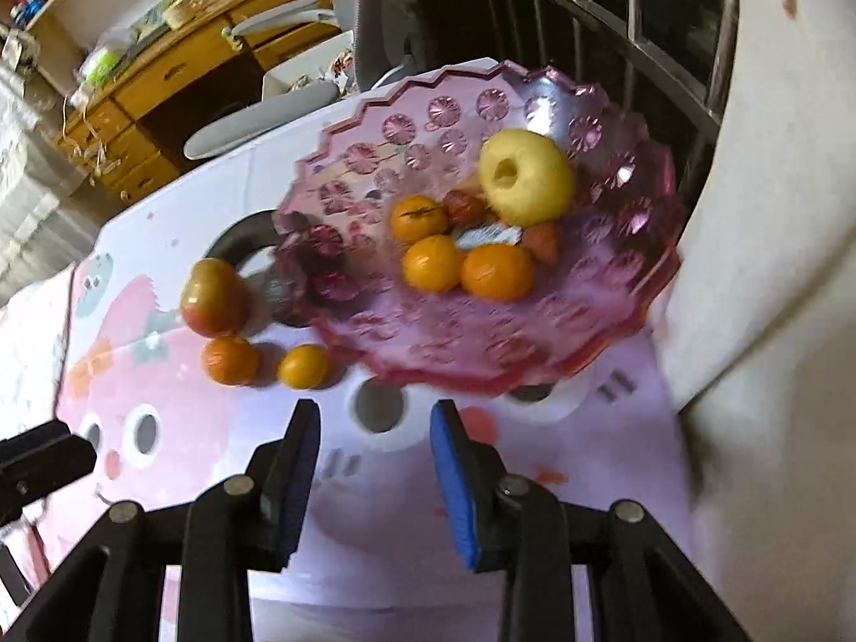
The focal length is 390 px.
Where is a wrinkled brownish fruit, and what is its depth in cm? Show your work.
Position in the image: (464, 208)
Opposite edges: (456, 189), (473, 226)
Apparent span = √((473 - 456)² + (226 - 189)²) = 41 px
Physical span ≈ 3.0 cm
Distance from the camera = focal length × physical span / apparent span = 390 × 3.0 / 41 = 28.5 cm
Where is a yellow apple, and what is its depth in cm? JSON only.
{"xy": [525, 174], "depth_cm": 22.6}
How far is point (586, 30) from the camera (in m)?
0.323
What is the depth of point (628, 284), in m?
0.183
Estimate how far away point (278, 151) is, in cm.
43.3
